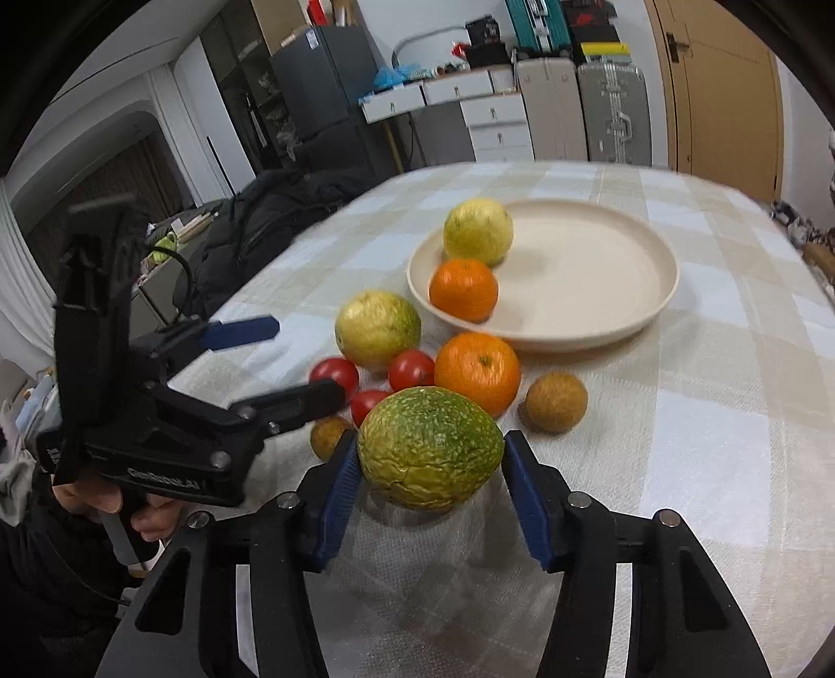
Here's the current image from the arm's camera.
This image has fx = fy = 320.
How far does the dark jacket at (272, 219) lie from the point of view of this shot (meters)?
0.671 m.

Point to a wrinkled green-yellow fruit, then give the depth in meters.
(430, 447), 0.095 m

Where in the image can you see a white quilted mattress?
I don't see a white quilted mattress.

